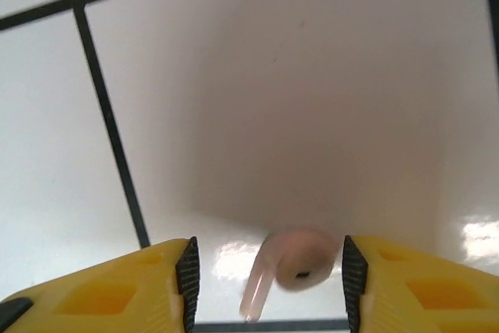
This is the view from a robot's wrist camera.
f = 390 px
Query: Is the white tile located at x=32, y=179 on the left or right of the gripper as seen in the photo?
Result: Left
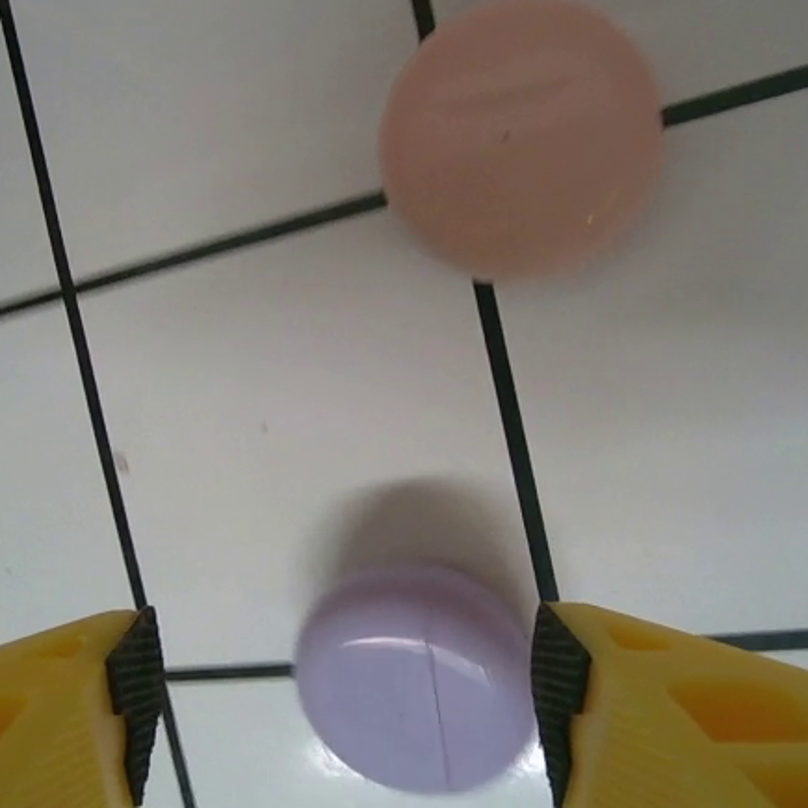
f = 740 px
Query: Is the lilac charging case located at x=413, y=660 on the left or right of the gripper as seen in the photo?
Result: Right
